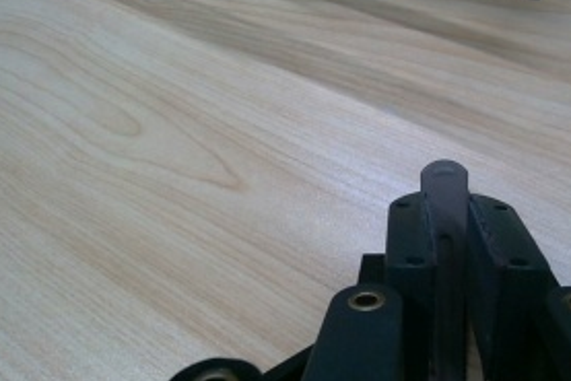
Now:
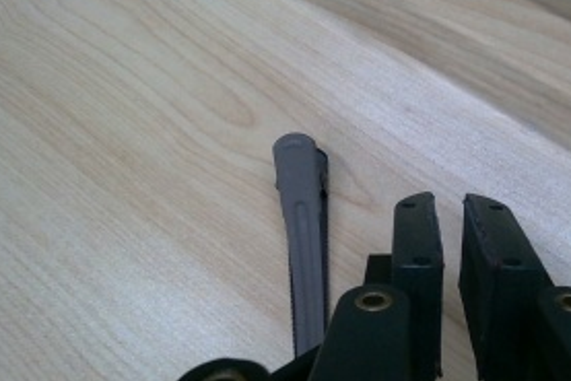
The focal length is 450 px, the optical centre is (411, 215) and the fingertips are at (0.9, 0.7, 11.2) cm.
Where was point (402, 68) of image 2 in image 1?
[278, 79]
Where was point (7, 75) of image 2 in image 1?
out of view
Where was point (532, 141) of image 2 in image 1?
[388, 121]
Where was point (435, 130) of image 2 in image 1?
[303, 122]
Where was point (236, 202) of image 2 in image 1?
[113, 197]
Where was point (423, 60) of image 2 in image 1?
[296, 71]
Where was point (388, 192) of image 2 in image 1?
[256, 174]
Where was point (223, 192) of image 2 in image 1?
[103, 190]
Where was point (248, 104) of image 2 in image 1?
[137, 118]
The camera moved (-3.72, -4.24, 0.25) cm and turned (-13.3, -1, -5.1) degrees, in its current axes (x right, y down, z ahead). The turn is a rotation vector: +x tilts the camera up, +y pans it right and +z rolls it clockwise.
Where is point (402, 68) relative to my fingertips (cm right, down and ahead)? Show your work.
Same point in image 1: (278, 79)
Lens distortion: small
With the camera's turn undone = (278, 79) rotated by (13.3, 1, 5.1) degrees = (291, -58)
Disparity in y = -58 - 68 = -126 px
Pixels from centre = -58 - 215 = -273 px
Depth = (focal length × move down - pixels from centre × move ahead) / disparity = (450 × (-4.24) - (-273) × 0.25) / (-126) = (-1908 - (-68.25)) / (-126) = -1839.75 / (-126) = 14.6 cm
Right of the camera = (x - centre x) × depth / focal length = (402 - 411) × 14.6 / 450 = -0.3 cm
Down from the camera = (y - centre y) × depth / focal length = (68 - 215) × 14.6 / 450 = -4.8 cm
Offset = (right, down, depth) - fingertips = (-0.3, -4.8, 14.6) - (0.9, 0.7, 11.2) = (-1.2, -5.5, 3.4) cm
Between the fingers? no
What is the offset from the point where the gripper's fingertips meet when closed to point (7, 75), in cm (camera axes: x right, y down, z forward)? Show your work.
Same point in image 1: out of view, so can't triangulate
Estimated depth ≈ 15.4 cm
Right of the camera ≈ -14.0 cm
Down from the camera ≈ -4.9 cm
Offset = (right, down, depth) - fingertips = (-14.0, -4.9, 15.4) - (0.9, 0.7, 11.2) = (-14.9, -5.6, 4.2) cm
Between the fingers? no
